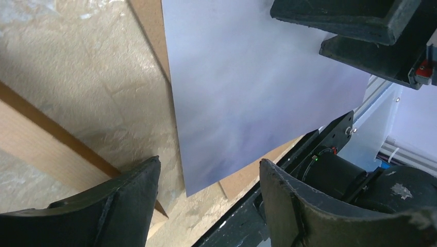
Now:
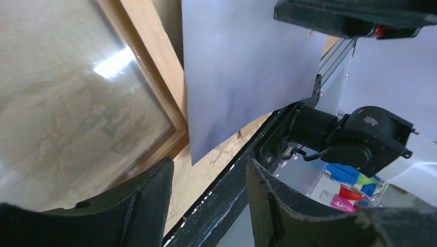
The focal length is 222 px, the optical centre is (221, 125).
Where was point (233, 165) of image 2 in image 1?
[223, 223]
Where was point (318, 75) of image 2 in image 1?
[349, 112]
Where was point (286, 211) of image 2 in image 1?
on the gripper
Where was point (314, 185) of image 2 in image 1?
hidden
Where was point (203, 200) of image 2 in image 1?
out of view
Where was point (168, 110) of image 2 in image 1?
hidden
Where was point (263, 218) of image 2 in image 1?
on the gripper
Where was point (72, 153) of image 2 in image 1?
out of view
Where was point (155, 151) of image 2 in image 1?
hidden
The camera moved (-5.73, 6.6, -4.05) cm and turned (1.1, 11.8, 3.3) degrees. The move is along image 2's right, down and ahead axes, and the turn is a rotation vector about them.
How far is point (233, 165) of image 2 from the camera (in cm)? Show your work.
Same point in image 1: (223, 223)
Lens distortion: small
Without the rotation = (223, 223) rotated by (-1.1, -11.8, -3.3) degrees = (183, 231)
Parallax in y = 231 - 165 = 66 px
Pixels from centre = 231 - 125 = 106 px
Depth = (focal length × move down - pixels from centre × move ahead) / parallax = (222 × 6.6 - 106 × (-4.05)) / 66 = (1465.2 - (-429.3)) / 66 = 1894.5 / 66 = 28.7 cm
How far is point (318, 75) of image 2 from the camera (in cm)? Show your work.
Same point in image 1: (349, 112)
Lens distortion: small
Without the rotation = (349, 112) rotated by (-1.1, -11.8, -3.3) degrees = (293, 112)
Parallax in y = 112 - 75 = 37 px
Pixels from centre = 112 - 125 = -13 px
Depth = (focal length × move down - pixels from centre × move ahead) / parallax = (222 × 6.6 - (-13) × (-4.05)) / 37 = (1465.2 - 52.65) / 37 = 1412.55 / 37 = 38.2 cm
